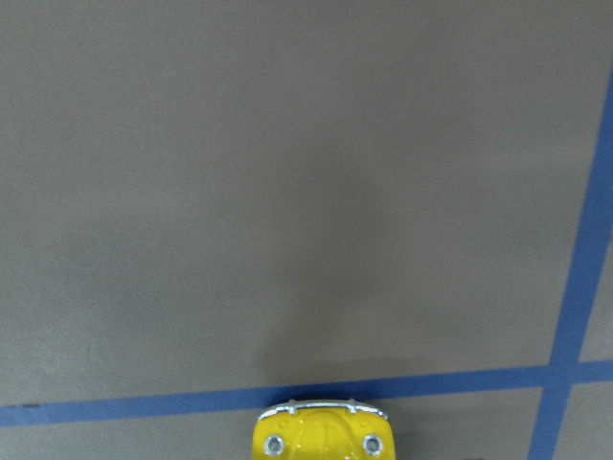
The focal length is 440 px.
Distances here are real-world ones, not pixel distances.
[INFO] straight-line distance pixel column 146, row 140 to pixel column 201, row 386: 89 millimetres
[INFO] pixel column 201, row 386 distance to camera: 159 millimetres
[INFO] pixel column 254, row 422 range from camera: 167 millimetres
[INFO] pixel column 68, row 403 depth value: 160 millimetres
[INFO] range to pixel column 295, row 107: 115 millimetres
[INFO] viewer distance to pixel column 550, row 301: 146 millimetres
[INFO] pixel column 295, row 107 distance from pixel column 68, row 403: 134 millimetres
[INFO] pixel column 146, row 140 z-depth: 118 millimetres
